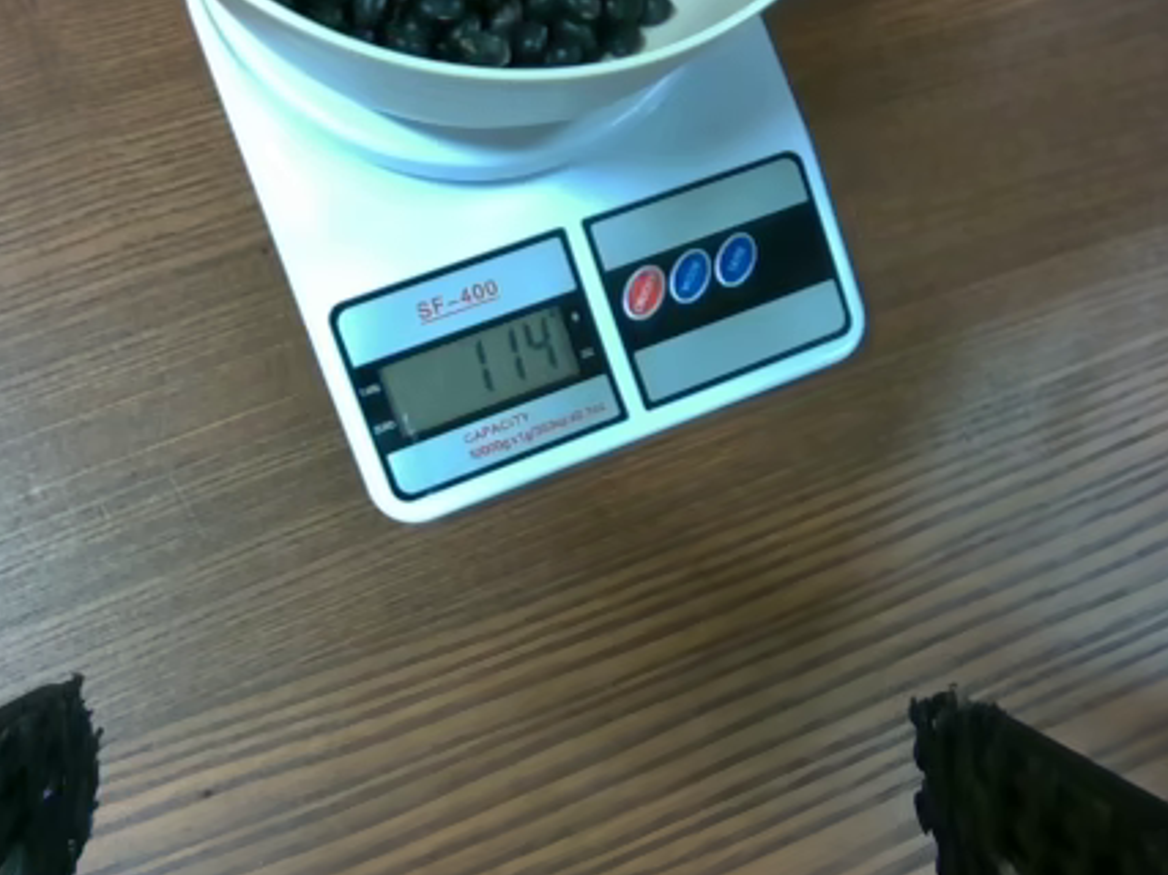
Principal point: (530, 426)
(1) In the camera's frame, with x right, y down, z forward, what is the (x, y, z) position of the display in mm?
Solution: (-8, -16, 240)
